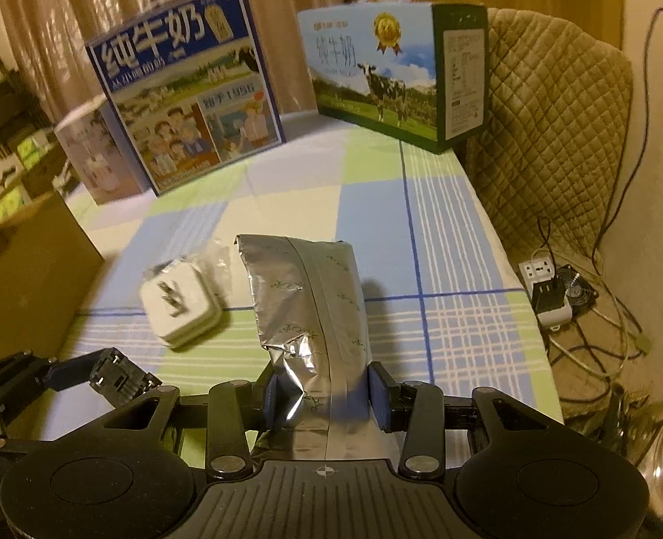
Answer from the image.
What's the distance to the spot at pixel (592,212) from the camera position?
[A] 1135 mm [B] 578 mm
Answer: B
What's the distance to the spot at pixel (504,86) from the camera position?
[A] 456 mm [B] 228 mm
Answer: A
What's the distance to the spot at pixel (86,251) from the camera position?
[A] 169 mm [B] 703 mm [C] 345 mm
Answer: C
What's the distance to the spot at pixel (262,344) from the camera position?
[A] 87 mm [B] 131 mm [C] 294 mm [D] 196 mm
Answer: B
